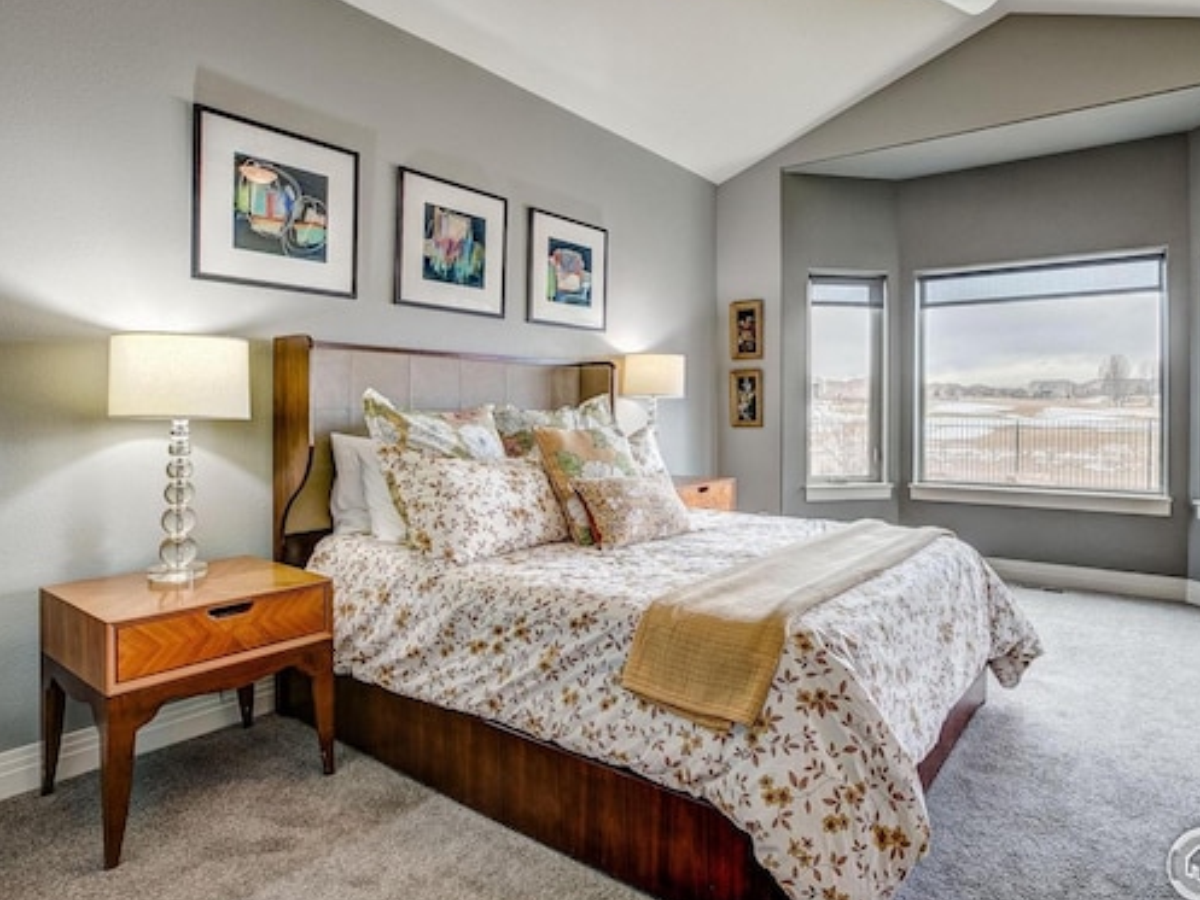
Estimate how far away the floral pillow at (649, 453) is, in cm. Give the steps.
Endpoints: (647, 424), (661, 476)
Physical span ≈ 24.2 cm
Apparent span = sqrt((661 - 647)^2 + (476 - 424)^2) = 54 px
Focal length ≈ 720 px
Distance from the camera = focal length * physical span / apparent span = 720 * 24.2 / 54 = 322.7 cm
